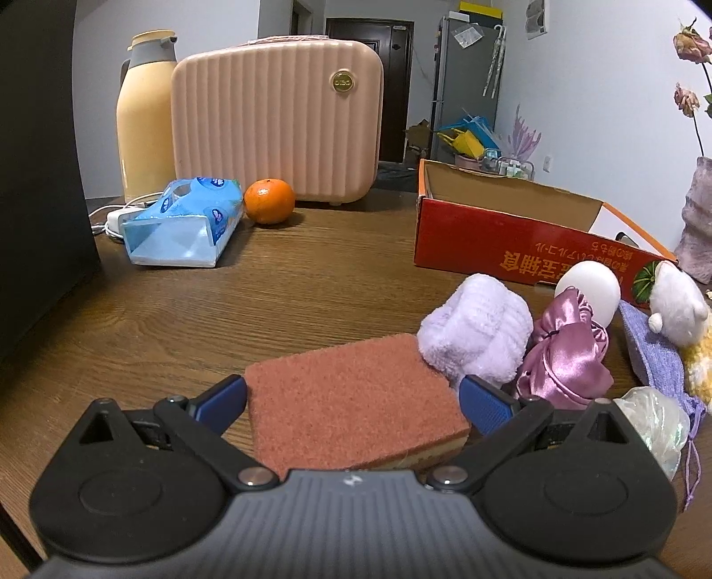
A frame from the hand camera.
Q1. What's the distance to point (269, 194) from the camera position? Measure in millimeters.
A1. approximately 368 millimeters

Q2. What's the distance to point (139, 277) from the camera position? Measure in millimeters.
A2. approximately 282 millimeters

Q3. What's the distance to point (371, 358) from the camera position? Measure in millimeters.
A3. approximately 169 millimeters

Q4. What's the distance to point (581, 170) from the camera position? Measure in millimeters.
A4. approximately 1176 millimeters

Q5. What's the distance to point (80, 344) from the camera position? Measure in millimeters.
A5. approximately 197 millimeters

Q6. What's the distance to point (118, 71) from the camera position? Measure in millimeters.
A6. approximately 1970 millimeters

